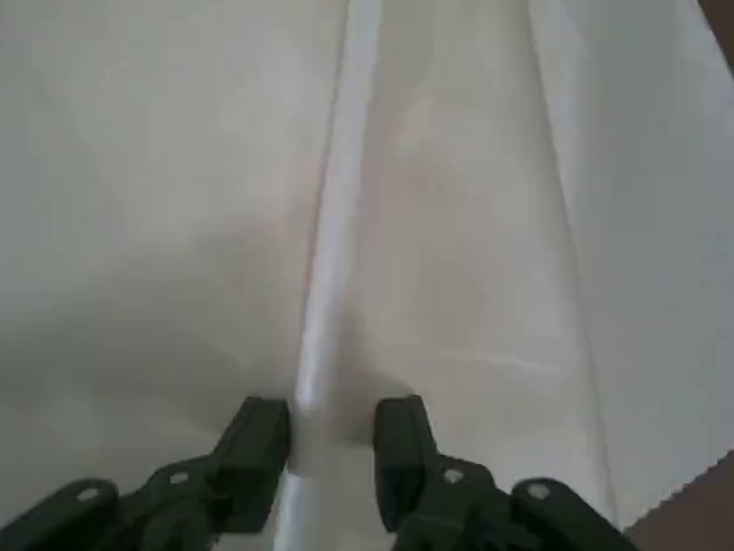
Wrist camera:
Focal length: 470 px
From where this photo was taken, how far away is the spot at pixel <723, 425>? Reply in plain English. Estimated at 209 millimetres.
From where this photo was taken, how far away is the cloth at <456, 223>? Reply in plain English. Estimated at 180 millimetres.
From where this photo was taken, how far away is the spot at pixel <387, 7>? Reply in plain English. Estimated at 176 millimetres.
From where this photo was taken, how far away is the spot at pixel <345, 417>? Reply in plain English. Estimated at 170 millimetres.
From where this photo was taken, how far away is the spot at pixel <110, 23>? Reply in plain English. Estimated at 157 millimetres.
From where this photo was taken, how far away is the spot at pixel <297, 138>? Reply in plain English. Estimated at 170 millimetres.
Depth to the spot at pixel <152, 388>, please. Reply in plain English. Around 158 millimetres.
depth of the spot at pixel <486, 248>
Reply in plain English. It's 182 millimetres away.
